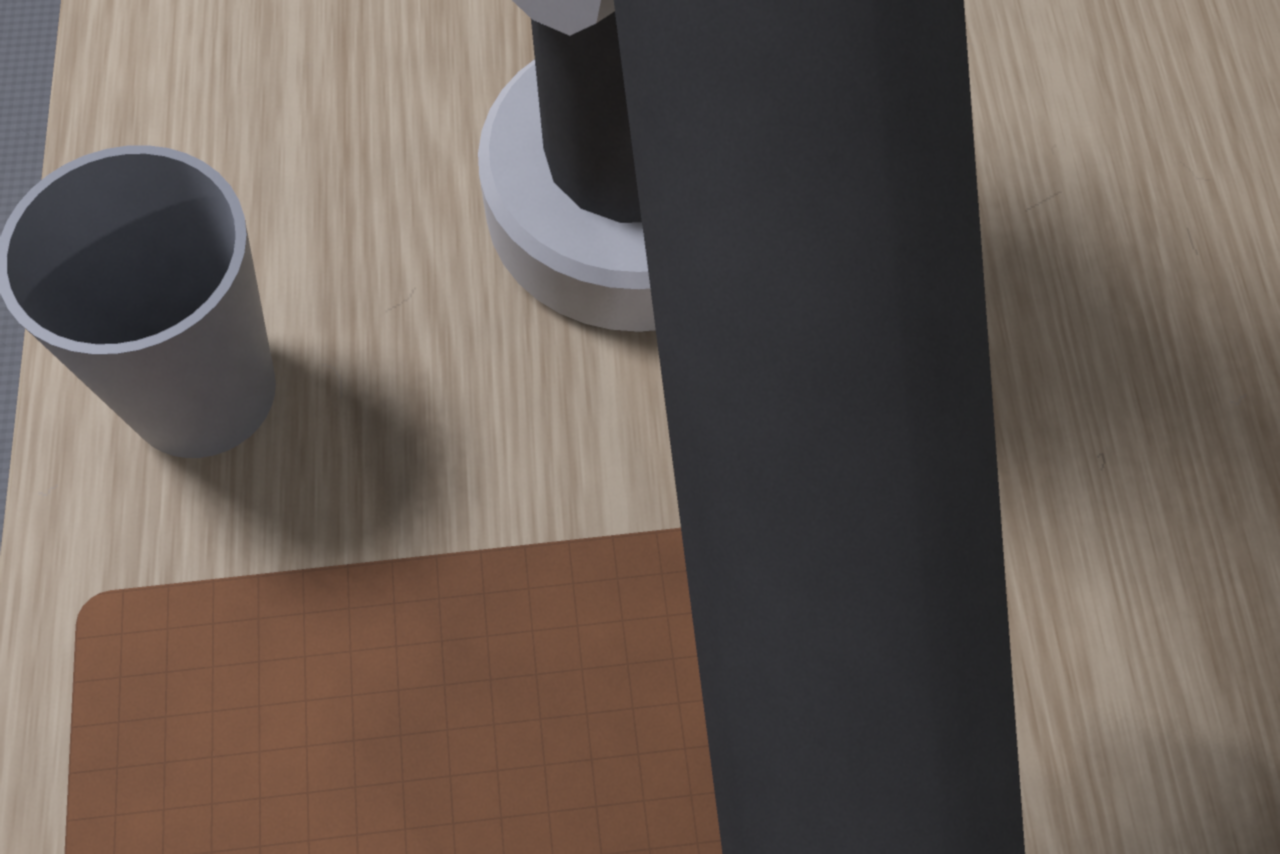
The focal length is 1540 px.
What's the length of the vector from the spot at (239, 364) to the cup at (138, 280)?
2.2 inches
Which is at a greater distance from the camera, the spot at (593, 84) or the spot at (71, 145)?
The spot at (71, 145)
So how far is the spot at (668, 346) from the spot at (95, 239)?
9.9 inches
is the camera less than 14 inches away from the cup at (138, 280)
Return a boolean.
False
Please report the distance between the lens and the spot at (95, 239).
18.4 inches
